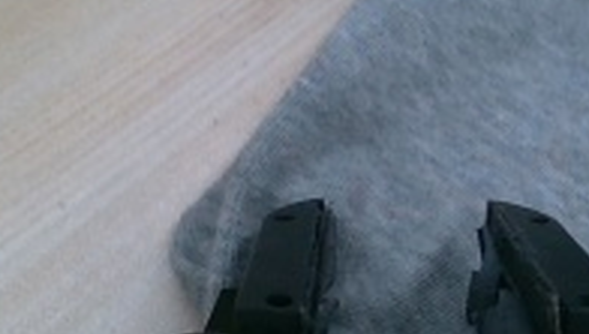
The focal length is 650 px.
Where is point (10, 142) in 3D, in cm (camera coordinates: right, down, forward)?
(-5.6, -0.4, 13.5)

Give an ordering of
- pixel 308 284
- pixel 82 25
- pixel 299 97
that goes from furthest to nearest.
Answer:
pixel 82 25 > pixel 299 97 > pixel 308 284

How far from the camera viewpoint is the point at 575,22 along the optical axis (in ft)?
0.489

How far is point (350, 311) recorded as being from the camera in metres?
0.097

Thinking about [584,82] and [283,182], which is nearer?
[283,182]

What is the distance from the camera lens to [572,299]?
0.224 ft

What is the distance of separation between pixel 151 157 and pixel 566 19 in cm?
9.8

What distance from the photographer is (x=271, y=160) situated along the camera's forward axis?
0.360ft

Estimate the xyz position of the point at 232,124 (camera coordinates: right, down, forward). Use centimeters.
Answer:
(-1.2, -0.8, 13.8)

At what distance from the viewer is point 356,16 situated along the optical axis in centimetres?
14.2

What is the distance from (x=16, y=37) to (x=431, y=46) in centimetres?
8.9

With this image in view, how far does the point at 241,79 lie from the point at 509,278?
0.262 ft

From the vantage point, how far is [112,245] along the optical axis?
0.124 meters

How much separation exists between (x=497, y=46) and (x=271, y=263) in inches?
3.43

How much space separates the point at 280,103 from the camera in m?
0.134

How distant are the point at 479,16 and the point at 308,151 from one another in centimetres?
5.8

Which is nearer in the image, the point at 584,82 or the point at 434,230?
the point at 434,230

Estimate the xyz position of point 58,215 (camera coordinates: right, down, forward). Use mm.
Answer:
(-44, 9, 127)

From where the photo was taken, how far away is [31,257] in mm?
123

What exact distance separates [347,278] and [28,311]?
0.058 m

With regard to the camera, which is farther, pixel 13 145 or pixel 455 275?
pixel 13 145

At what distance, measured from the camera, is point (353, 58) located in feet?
0.445

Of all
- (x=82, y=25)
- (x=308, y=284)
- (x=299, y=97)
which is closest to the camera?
(x=308, y=284)
